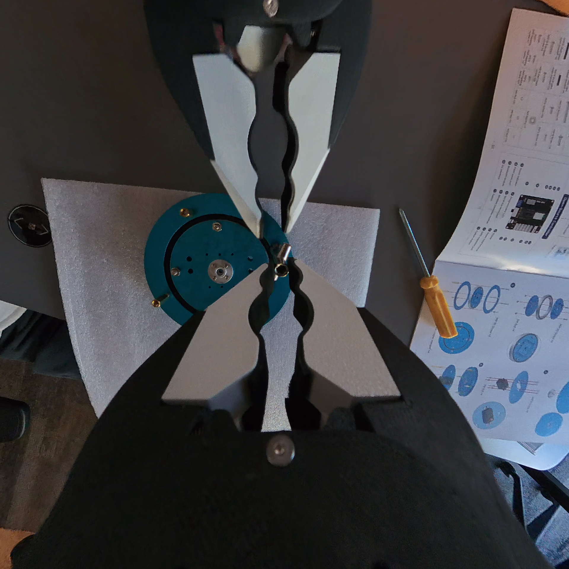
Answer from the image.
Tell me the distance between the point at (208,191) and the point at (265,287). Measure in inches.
approximately 5 in
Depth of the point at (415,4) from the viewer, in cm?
approximately 18 cm
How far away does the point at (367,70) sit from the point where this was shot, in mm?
approximately 194 mm
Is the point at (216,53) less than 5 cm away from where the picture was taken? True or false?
false
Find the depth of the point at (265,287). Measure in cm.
approximately 12 cm
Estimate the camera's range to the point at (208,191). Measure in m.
approximately 0.21 m
